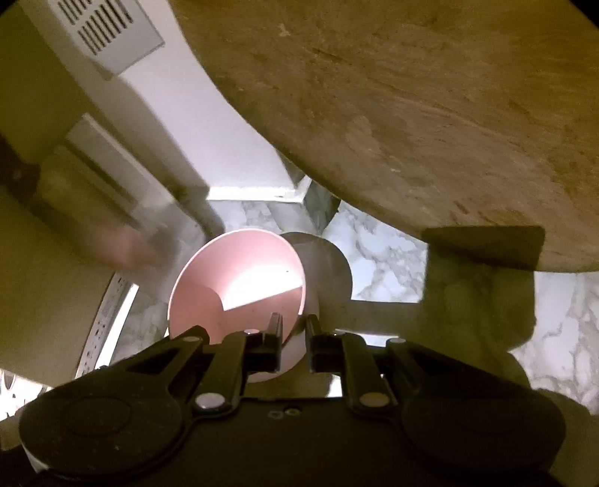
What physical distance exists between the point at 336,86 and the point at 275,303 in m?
0.15

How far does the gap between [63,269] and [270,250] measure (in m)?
0.17

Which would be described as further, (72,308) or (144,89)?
(72,308)

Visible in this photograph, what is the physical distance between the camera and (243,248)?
0.664 ft

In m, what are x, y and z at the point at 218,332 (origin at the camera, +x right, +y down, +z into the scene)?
(-0.056, 0.057, 0.199)

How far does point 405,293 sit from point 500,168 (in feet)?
0.40

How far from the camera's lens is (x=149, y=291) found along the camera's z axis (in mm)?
237

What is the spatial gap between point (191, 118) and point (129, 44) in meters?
0.07

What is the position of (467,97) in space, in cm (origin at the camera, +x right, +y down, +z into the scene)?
(6.9, -6.2, 8.2)

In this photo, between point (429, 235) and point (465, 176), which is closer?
point (465, 176)

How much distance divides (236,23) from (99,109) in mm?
169

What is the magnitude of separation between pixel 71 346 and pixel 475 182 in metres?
0.32

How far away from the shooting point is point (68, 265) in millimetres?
176

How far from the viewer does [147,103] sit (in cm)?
16.6

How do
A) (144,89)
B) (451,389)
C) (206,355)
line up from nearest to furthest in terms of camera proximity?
(451,389)
(206,355)
(144,89)

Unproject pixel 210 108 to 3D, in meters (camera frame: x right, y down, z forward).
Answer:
(-0.055, -0.097, 0.161)

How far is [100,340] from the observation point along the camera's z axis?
20.4cm

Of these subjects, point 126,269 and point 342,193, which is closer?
point 342,193

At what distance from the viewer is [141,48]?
0.12 m

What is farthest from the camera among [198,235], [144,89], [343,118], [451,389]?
[198,235]

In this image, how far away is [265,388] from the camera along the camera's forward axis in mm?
200

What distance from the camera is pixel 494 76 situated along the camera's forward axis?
0.07m

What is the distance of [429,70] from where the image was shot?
3.10 inches
